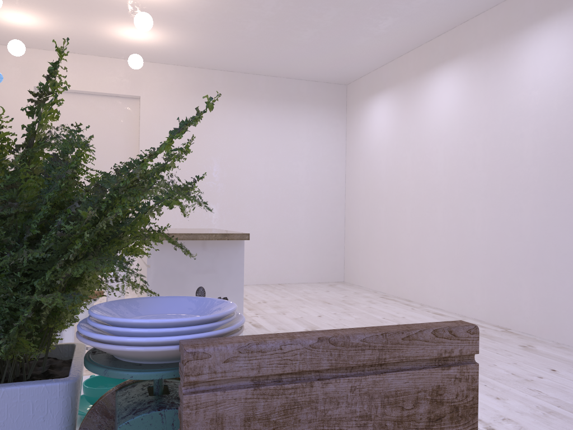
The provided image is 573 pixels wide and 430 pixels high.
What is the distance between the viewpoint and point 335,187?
7.34m

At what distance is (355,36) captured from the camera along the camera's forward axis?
5397mm

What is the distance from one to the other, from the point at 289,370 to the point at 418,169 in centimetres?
550

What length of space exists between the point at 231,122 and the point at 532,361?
476cm

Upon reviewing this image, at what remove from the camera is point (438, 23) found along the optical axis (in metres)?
5.01

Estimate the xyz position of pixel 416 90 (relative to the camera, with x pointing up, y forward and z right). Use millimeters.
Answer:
(1440, 5737, 1498)

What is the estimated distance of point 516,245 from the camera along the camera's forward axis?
4.30 metres

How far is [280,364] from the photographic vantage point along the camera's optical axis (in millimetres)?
427

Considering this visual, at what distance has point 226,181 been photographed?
267 inches

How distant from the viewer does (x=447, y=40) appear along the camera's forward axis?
205 inches

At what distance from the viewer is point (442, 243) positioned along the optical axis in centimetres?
524

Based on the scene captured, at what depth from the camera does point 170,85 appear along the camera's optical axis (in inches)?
256

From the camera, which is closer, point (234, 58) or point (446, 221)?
point (446, 221)

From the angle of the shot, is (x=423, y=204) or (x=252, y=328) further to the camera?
(x=423, y=204)

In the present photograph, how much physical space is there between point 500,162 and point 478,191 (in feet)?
1.22

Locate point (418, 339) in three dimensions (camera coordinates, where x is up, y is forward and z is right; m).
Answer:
(-0.12, 0.47, 0.13)

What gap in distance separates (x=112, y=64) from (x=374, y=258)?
165 inches

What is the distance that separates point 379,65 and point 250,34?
1.90 meters

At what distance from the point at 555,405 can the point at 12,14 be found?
5.62 m

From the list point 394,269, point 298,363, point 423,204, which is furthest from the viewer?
point 394,269

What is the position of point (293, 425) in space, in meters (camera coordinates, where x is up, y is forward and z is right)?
(-0.18, 0.43, 0.01)

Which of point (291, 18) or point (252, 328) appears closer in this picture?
point (252, 328)

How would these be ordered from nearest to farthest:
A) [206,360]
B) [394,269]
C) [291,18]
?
[206,360]
[291,18]
[394,269]
